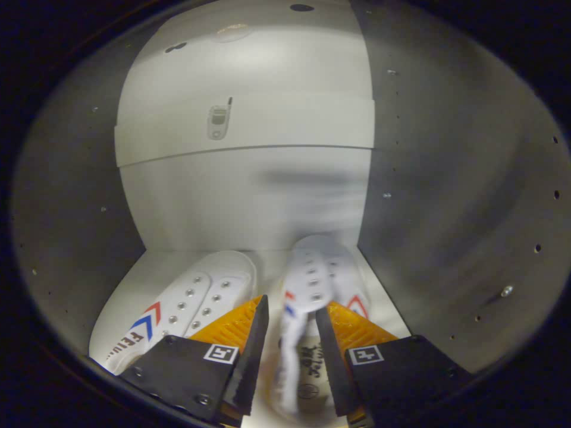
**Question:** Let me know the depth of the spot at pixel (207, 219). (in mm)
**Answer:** ~243 mm

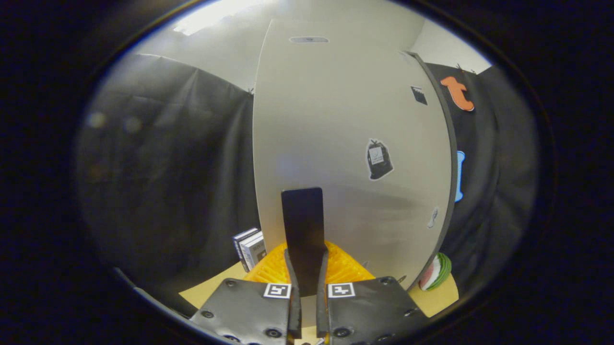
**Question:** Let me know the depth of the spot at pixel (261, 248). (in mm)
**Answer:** ~192 mm

